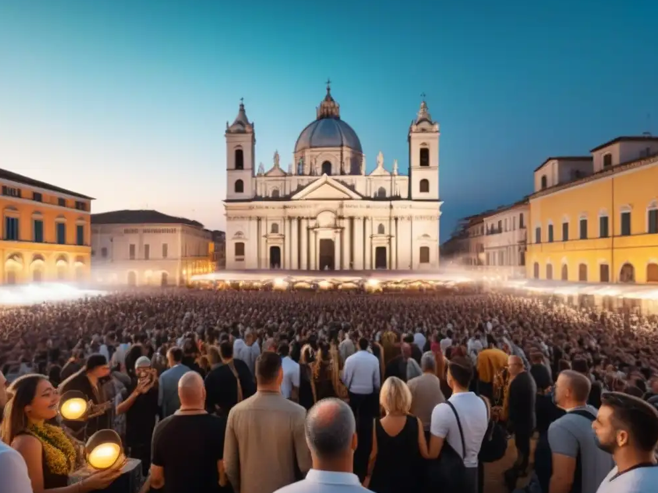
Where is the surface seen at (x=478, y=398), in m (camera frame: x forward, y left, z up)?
(4.20, -1.25, -1.28)

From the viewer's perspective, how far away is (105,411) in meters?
5.76

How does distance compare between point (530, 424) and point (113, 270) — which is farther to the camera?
point (113, 270)

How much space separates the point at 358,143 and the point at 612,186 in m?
36.8

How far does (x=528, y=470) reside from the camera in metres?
6.49

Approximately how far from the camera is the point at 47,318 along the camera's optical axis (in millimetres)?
15351

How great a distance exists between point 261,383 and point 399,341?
6.91m

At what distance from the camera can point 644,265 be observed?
24.4m

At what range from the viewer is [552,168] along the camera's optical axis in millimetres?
35066

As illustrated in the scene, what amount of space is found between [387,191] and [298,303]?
113 feet

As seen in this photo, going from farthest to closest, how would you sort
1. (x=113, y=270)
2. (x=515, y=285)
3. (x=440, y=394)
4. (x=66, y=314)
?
(x=113, y=270)
(x=515, y=285)
(x=66, y=314)
(x=440, y=394)

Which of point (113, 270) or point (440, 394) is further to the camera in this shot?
point (113, 270)

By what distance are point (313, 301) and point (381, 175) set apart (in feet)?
107

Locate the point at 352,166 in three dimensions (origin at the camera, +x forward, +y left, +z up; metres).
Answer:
(58.69, -2.79, 9.45)

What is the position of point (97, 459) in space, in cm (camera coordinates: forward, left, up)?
(307, 142, -131)

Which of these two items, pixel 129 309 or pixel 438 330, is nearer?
pixel 438 330

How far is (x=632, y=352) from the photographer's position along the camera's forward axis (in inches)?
365

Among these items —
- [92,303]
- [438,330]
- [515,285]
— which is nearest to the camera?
[438,330]

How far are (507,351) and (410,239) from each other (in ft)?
141

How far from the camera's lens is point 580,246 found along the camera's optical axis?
98.8 feet

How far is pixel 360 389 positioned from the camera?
22.9 ft

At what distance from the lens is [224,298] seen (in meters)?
24.5

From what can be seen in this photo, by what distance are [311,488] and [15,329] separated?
13.4m
